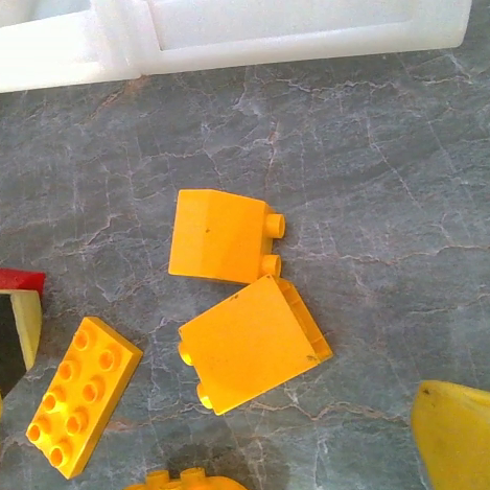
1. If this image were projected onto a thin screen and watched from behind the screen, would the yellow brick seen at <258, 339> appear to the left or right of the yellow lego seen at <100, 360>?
Left
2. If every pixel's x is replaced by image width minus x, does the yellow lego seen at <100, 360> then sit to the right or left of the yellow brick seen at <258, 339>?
Right
